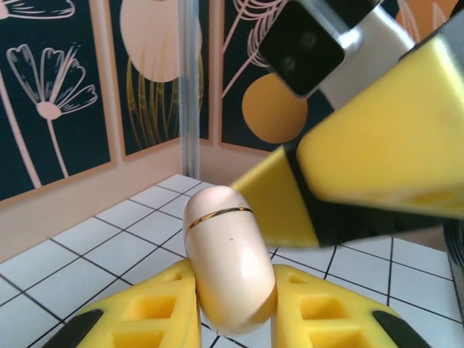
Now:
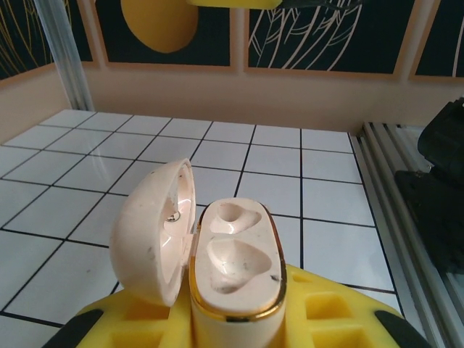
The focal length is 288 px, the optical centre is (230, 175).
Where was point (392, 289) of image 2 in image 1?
out of view
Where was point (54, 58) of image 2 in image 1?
[180, 134]
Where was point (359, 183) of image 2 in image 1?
[458, 320]
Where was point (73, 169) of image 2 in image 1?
[178, 234]
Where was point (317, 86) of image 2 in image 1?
hidden
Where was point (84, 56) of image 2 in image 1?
[203, 135]
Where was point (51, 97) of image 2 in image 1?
[170, 163]
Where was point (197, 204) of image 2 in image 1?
hidden
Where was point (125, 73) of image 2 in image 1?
[232, 153]
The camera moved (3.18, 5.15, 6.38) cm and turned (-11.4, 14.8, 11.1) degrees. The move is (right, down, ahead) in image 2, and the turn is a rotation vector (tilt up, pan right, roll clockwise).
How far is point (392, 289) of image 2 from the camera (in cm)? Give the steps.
In image 1: out of view, so can't triangulate
Depth by eye ≈ 30.8 cm
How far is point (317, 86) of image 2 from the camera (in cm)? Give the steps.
In image 1: hidden, so can't triangulate
Depth by eye ≈ 64.2 cm
